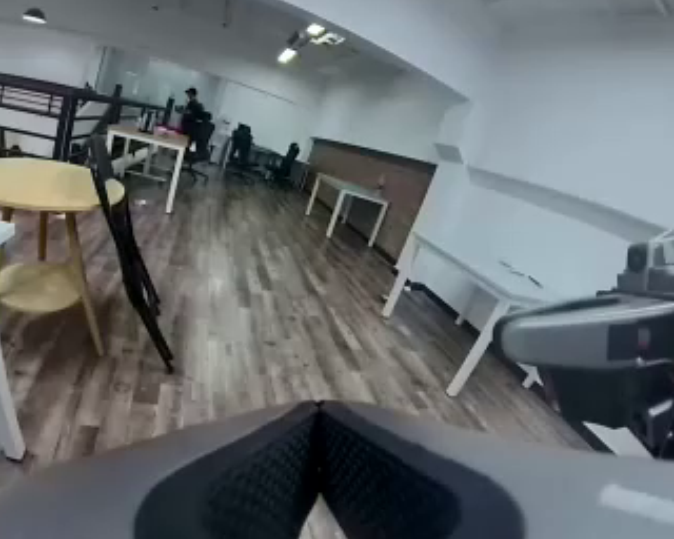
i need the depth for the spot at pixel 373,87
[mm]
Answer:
Somewhere near 5424 mm.
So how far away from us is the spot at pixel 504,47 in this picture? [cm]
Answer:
276.8 cm from the camera.
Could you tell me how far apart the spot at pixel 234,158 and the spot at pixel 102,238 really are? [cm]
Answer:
approx 441.9 cm
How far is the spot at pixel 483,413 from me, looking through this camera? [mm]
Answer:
Looks like 1826 mm.
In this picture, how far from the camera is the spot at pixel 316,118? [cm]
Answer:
Around 685.1 cm.
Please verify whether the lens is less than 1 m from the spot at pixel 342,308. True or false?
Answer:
false
